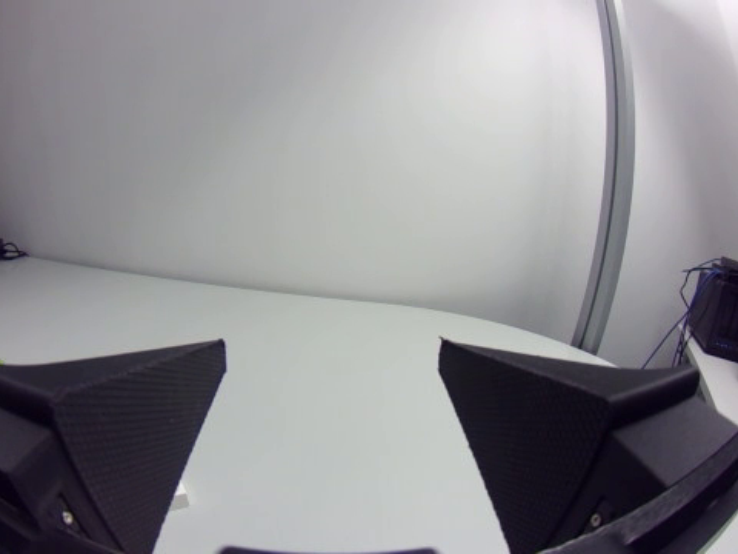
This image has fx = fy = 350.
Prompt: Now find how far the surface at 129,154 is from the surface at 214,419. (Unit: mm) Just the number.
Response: 710

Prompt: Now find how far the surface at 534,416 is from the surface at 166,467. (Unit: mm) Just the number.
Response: 89

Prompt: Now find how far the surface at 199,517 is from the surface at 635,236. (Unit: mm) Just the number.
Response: 1147

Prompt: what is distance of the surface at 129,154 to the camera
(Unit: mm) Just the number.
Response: 676

